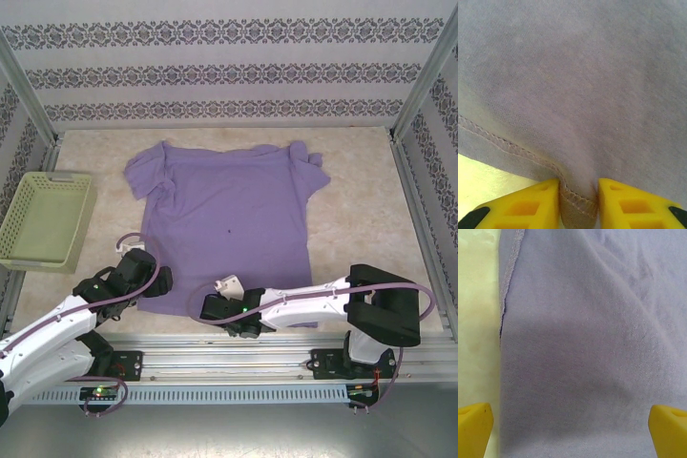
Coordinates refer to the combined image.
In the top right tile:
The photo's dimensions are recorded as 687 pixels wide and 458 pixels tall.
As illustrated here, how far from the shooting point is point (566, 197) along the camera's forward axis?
0.088m

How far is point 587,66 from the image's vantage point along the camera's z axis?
0.298 ft

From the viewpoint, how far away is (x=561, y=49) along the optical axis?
90 mm

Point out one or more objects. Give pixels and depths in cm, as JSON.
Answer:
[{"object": "stitched hem", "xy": [497, 138], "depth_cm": 8.7}]

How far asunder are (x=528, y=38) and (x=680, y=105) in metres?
0.083

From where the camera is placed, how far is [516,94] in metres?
0.089

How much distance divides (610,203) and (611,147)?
0.103 ft

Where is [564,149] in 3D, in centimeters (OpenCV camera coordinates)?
(-0.4, 1.7, 9.0)

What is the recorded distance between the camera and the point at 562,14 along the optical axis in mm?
89

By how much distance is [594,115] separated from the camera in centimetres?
9.2

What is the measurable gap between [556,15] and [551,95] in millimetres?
38

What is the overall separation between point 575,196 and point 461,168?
56 mm

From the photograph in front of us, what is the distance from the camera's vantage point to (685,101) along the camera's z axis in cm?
9.5

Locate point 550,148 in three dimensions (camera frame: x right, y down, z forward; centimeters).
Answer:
(-1.0, 1.6, 8.9)

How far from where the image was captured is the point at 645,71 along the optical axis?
0.093m
